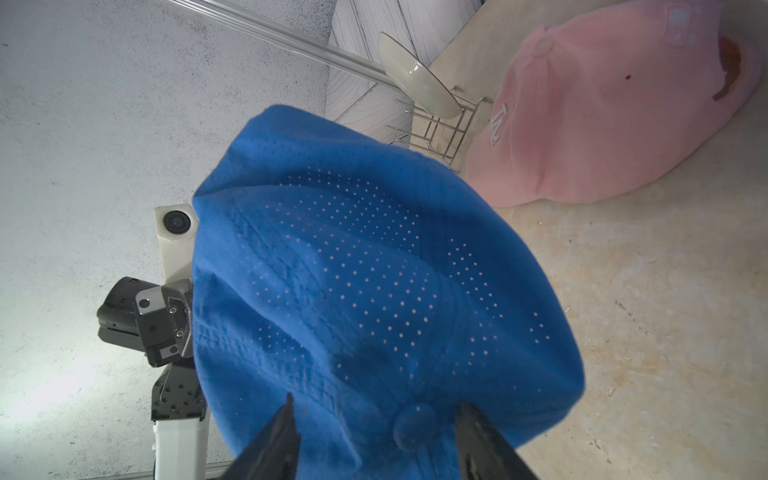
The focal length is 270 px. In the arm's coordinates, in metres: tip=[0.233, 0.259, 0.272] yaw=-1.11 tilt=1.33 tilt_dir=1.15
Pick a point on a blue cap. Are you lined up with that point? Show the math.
Blue cap: at (374, 291)
Where the gripper would land if it went straight down: (736, 396)
Error right in the picture ≈ 0.012 m (measured in the arm's xy plane; from this camera angle, the point appears left of the landing spot)
Error up in the picture ≈ 0.036 m
Picture right, in the arm's axes = (cos(yaw), sin(yaw)) = (cos(-1.11), sin(-1.11)) = (0.445, -0.896)
Picture up, in the arm's axes = (-sin(yaw), cos(yaw)) = (0.896, 0.445)
Move = error right × picture right + error up × picture up = 0.012 × (0.445, -0.896) + 0.036 × (0.896, 0.445) = (0.038, 0.005) m
Goal = tip + move = (0.233, 0.259) + (0.038, 0.005) = (0.271, 0.264) m
Distance to move = √(0.038² + 0.005²) = 0.038 m
Lined up (within 0.02 m)? 0.038 ≥ 0.02, so no
